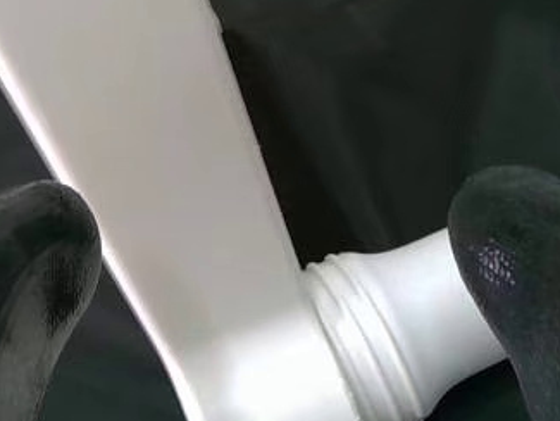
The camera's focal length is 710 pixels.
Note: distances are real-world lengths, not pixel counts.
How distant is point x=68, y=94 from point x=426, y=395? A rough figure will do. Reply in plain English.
The straight-line distance between point x=426, y=395 and point x=68, y=94 is 106 mm.

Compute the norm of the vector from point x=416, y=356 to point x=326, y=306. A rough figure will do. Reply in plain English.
A straight line from point x=416, y=356 to point x=326, y=306 would be 23 mm long.

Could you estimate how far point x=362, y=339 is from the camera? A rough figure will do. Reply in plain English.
The camera is separated from point x=362, y=339 by 165 mm.

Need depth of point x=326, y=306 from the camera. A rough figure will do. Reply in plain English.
The depth of point x=326, y=306 is 168 mm.

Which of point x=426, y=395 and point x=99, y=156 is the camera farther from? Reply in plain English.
Comparing how far point x=426, y=395 and point x=99, y=156 are from the camera, the farther is point x=426, y=395.

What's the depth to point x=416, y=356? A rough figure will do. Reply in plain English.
Looking through the camera, point x=416, y=356 is about 165 mm away.

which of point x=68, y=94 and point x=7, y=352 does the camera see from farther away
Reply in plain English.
Comparing how far point x=68, y=94 and point x=7, y=352 are from the camera, the farther is point x=68, y=94.

